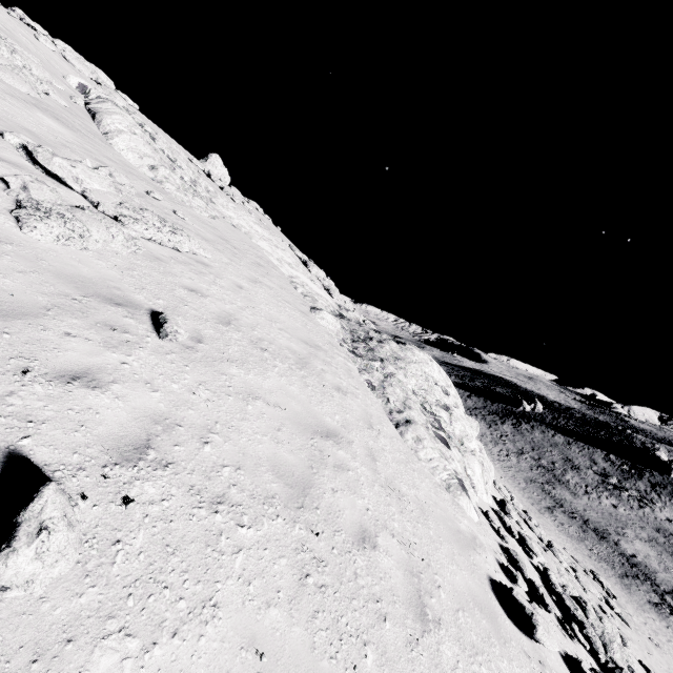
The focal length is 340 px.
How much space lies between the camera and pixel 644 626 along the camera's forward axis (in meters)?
20.3

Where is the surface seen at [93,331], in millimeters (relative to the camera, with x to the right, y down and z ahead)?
(-3326, -65, 4598)

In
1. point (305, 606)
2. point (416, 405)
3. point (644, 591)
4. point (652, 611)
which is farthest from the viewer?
point (644, 591)

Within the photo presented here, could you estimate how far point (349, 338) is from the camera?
13.9 m

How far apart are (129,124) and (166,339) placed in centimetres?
1416

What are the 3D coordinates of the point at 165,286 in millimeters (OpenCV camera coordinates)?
(-3561, -1041, 7012)

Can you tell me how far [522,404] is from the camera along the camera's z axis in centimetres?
6969

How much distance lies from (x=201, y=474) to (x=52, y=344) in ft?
7.74

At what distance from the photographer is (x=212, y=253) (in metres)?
10.8

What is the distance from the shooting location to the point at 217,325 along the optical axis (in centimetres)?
712

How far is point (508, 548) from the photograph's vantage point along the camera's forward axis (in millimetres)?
9055

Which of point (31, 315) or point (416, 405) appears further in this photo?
point (416, 405)

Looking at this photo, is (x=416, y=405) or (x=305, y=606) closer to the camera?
(x=305, y=606)

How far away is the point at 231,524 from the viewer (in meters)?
3.65

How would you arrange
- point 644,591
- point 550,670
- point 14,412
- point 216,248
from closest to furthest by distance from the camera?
point 14,412, point 550,670, point 216,248, point 644,591

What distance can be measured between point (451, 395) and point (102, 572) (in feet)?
47.0

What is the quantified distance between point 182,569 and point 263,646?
0.96 meters

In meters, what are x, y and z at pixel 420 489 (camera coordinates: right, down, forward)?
(1.93, 3.53, 7.76)

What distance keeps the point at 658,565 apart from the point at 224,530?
47.9 metres

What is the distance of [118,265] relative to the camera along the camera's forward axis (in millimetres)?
6438

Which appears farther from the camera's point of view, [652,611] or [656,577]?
[656,577]

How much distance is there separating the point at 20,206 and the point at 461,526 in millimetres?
10845

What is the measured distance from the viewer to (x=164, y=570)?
114 inches
